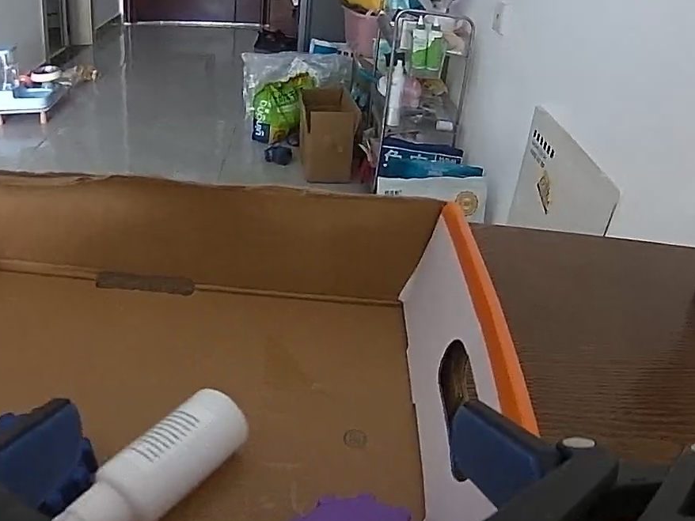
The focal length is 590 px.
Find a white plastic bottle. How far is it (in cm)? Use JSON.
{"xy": [181, 451], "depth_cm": 20.6}
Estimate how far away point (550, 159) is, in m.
1.107
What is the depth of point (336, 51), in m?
2.500
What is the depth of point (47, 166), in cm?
218.2
